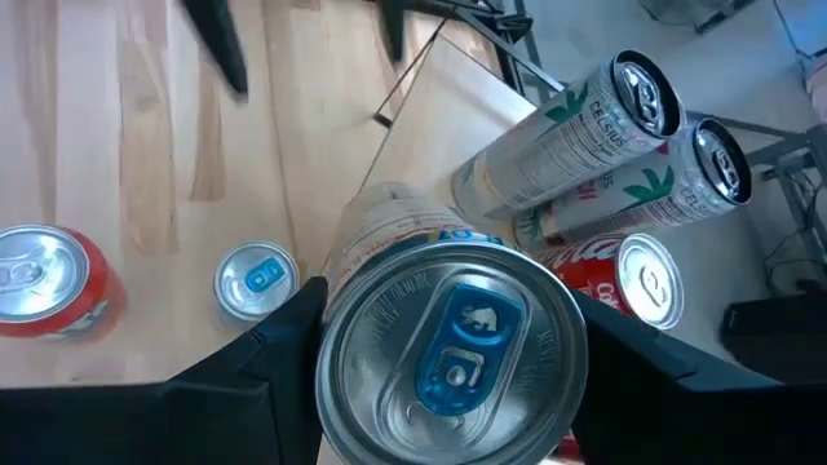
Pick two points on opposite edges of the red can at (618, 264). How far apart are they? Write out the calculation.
Actual span ≈ 6.7 cm
Endpoints: (574, 244), (683, 295)
Apparent span = sqrt((683 - 574)^2 + (295 - 244)^2) = 120 px
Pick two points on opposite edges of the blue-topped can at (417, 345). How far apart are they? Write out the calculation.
Actual span ≈ 4.9 cm
Endpoints: (322, 345), (586, 347)
Apparent span = sqrt((586 - 322)^2 + (347 - 345)^2) = 264 px
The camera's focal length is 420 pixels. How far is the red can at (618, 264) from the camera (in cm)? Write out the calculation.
Depth = focal length * actual span / apparent span = 420 * 6.7 / 120 = 23.4 cm
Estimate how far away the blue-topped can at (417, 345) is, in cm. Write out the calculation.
Depth = focal length * actual span / apparent span = 420 * 4.9 / 264 = 7.8 cm
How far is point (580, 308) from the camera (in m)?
0.086
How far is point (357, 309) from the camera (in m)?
0.070
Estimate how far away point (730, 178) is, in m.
0.241
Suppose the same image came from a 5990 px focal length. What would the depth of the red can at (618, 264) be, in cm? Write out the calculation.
Depth = focal length * actual span / apparent span = 5990 * 6.7 / 120 = 334.4 cm
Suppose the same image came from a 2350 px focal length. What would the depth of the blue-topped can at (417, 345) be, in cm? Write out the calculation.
Depth = focal length * actual span / apparent span = 2350 * 4.9 / 264 = 43.6 cm
